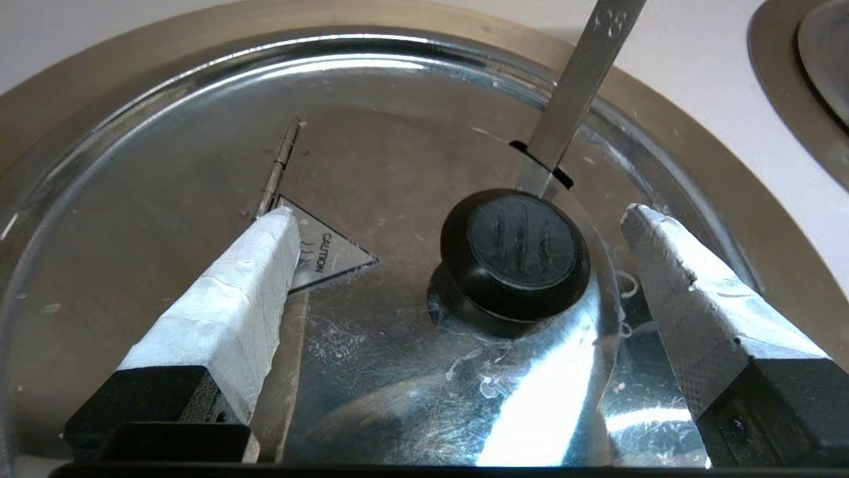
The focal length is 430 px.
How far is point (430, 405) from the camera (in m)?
0.123
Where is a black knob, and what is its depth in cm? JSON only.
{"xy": [517, 249], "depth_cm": 12.5}
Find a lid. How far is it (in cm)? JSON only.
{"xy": [372, 160], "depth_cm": 16.9}
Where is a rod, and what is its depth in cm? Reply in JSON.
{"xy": [577, 87], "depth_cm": 15.7}
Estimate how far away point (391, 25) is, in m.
0.205
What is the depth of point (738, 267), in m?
0.152
